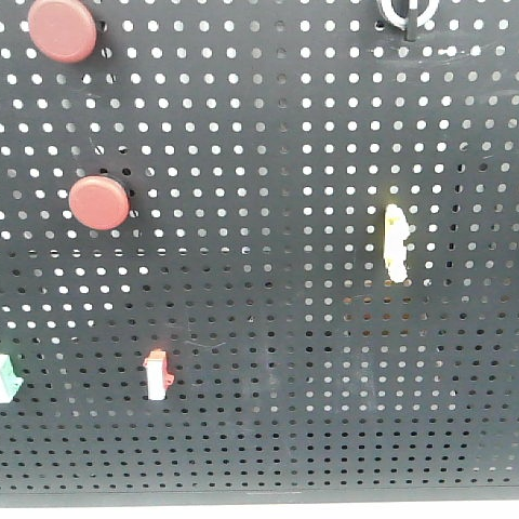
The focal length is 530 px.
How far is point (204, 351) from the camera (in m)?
0.448
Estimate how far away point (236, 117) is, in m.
0.361
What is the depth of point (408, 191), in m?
0.387
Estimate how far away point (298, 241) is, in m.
0.407
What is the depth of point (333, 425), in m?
0.485
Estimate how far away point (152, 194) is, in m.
0.382
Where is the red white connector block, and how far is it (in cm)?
(159, 377), 43.7 cm
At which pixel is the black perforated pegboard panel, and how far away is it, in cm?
(224, 248), 40.4 cm
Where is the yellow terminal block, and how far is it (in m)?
(395, 251), 0.367 m
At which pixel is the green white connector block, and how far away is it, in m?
(3, 381), 0.432 m
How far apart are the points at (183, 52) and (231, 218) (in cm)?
11.8
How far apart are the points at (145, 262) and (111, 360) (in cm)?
10.3
